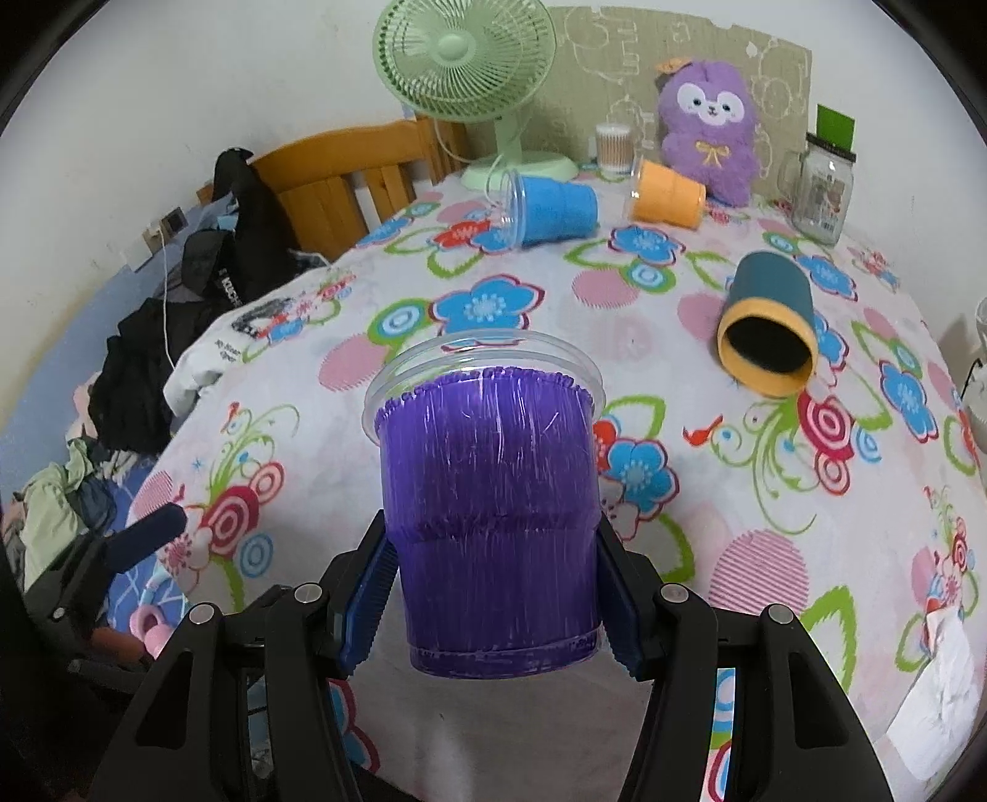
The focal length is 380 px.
Depth reading at the blue cup at x=548, y=205? Give it in cm.
Answer:
28.6 cm
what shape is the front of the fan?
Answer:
the front of the fan is round.
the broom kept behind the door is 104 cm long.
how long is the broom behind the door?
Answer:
104 cm
To pick up the purple cup at x=491, y=512, how wide is it across? Give it in cm.
Answer:
5.8 cm
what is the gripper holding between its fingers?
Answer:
a purple cup with a clear rim
depth from camera for the flowered table at x=728, y=469
Give it in cm.
Answer:
17.0 cm
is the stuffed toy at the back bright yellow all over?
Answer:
no, the stuffed toy is purple with a white face.
